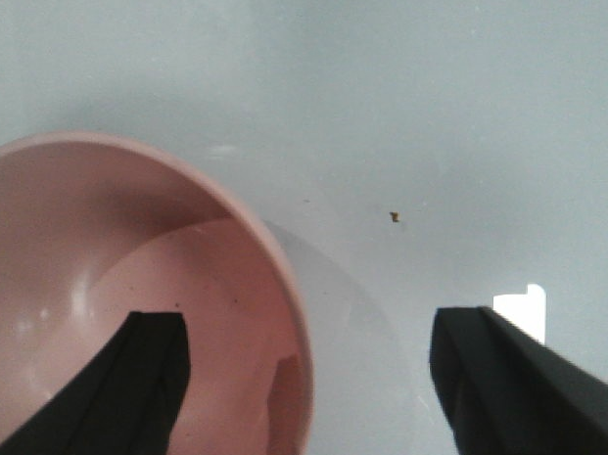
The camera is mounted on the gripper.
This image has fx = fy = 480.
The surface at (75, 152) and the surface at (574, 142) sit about seven inches from each other.
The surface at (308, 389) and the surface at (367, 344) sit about two inches from each other.
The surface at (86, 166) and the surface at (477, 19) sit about six inches from each other.
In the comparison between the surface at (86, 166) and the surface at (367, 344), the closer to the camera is the surface at (86, 166).
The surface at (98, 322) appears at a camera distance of eight inches.
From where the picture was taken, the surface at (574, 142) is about seven inches away.
